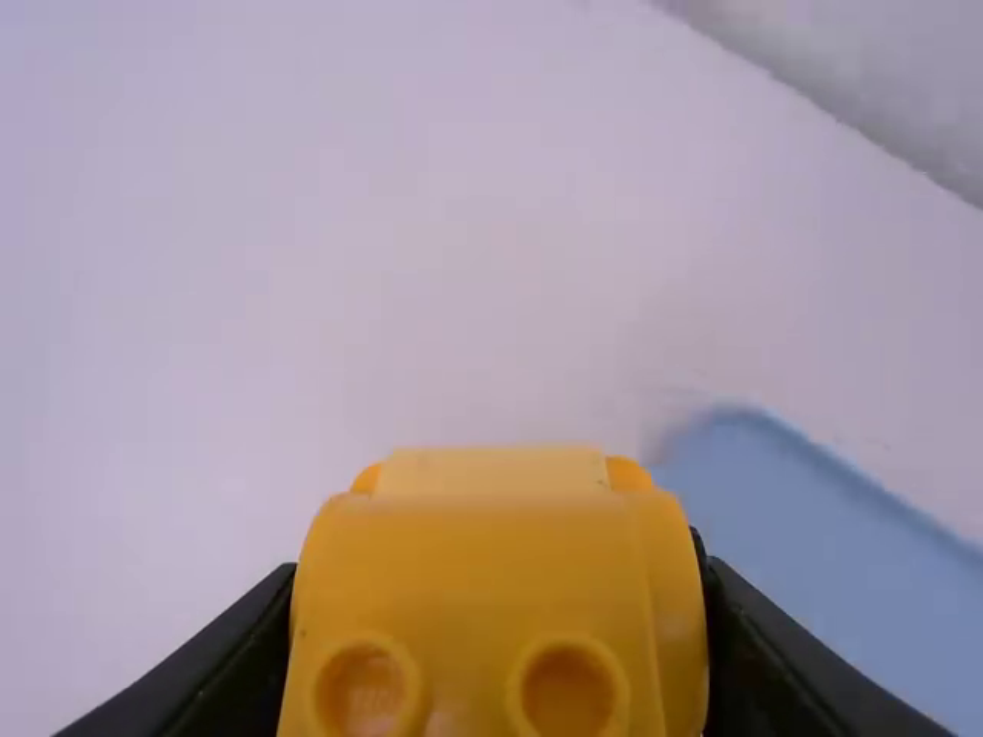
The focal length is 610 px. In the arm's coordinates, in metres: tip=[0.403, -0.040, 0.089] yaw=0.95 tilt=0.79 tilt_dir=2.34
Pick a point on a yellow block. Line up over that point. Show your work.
Yellow block: pixel (486, 591)
Spot straight below the gripper: (497, 596)
Offset right in the picture ≈ -0.006 m
Offset up in the picture ≈ 0.002 m
Picture right, in the arm's axes = (cos(yaw), sin(yaw)) = (cos(0.95), sin(0.95)) = (0.582, 0.813)
Picture up, in the arm's axes = (-sin(yaw), cos(yaw)) = (-0.813, 0.582)
Move = offset right × picture right + offset up × picture up = -0.006 × (0.582, 0.813) + 0.002 × (-0.813, 0.582) = (-0.005, -0.004) m
Target = tip + move = (0.403, -0.040) + (-0.005, -0.004) = (0.398, -0.044) m
Distance to move = √((-0.005)² + (-0.004)²) = 0.006 m
Lined up before the move (within 0.02 m)? 0.006 < 0.02, so yes
